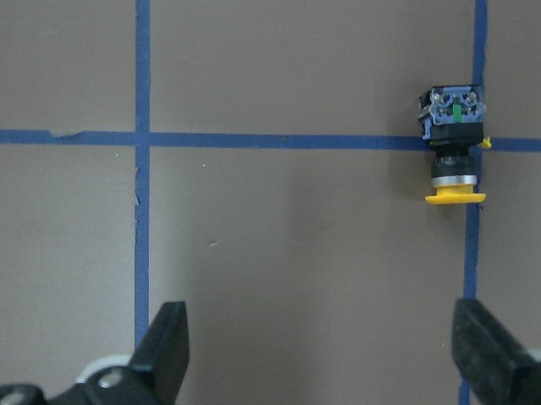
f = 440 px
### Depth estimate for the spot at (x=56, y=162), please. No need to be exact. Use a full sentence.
The distance from the camera to the spot at (x=56, y=162) comes out to 304 mm.

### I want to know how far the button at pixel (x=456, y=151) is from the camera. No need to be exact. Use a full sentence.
The range from the camera to the button at pixel (x=456, y=151) is 278 mm.

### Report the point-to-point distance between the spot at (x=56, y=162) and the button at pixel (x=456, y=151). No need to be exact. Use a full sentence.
Between the spot at (x=56, y=162) and the button at pixel (x=456, y=151), the distance is 264 mm.

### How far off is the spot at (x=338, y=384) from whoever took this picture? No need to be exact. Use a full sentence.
The spot at (x=338, y=384) appears at a camera distance of 302 mm.

